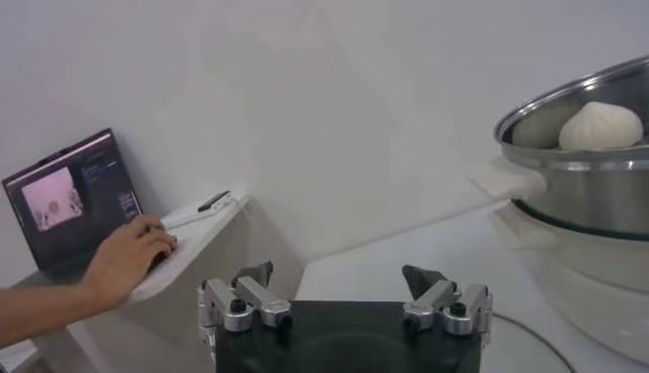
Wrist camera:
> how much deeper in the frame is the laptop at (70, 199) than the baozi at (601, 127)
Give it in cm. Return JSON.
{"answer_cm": 40.1}
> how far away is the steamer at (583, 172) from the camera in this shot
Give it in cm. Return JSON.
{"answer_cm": 26.0}
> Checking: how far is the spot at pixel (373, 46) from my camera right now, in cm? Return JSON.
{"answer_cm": 61.0}
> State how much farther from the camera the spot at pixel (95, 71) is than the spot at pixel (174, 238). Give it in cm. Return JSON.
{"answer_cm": 15.6}
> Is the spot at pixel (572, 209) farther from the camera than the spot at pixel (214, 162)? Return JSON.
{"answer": false}
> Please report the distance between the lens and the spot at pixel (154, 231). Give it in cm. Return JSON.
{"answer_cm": 50.9}
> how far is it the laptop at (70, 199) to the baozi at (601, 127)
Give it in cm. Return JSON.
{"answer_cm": 99.0}
